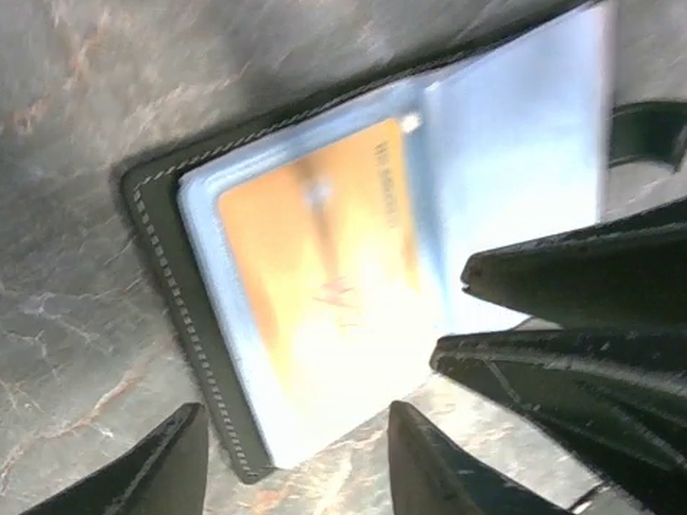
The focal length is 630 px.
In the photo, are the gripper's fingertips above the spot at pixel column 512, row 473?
Yes
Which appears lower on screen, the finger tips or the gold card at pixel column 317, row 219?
The finger tips
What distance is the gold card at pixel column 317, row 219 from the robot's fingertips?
About 5.1cm
